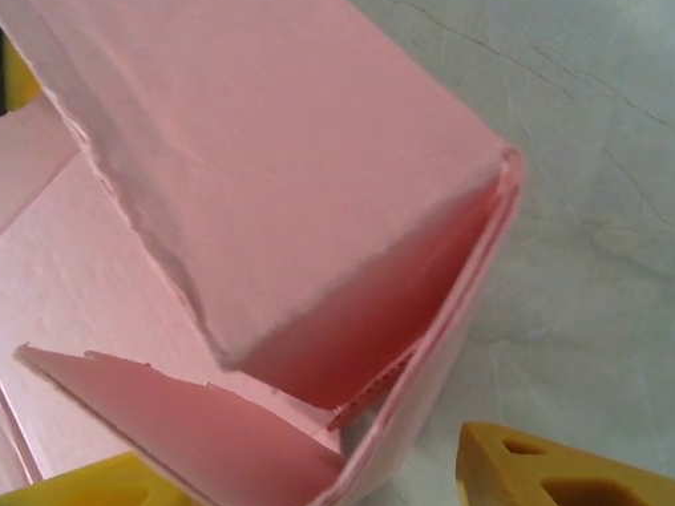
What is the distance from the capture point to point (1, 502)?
6.6cm

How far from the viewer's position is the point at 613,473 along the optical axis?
70 mm

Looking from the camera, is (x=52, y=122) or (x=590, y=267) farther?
(x=52, y=122)

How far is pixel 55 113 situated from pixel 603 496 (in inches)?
8.97

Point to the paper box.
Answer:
[261, 137]

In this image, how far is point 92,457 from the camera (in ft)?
0.59

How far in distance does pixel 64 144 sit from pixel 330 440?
157 mm

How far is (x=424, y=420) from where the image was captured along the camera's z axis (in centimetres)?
15.3

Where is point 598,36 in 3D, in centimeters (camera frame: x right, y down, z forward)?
(8.0, -6.6, 16.0)

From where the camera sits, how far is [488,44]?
169 mm

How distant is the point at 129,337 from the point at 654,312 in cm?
16.7

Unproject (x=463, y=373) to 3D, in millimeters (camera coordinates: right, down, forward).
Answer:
(37, 35, 153)

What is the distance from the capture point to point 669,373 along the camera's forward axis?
0.455 ft

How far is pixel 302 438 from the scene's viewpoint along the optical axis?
0.15 m

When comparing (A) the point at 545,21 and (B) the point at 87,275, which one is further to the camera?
(B) the point at 87,275

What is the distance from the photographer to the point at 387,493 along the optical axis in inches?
6.00

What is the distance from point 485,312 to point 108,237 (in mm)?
138

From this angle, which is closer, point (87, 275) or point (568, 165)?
point (568, 165)
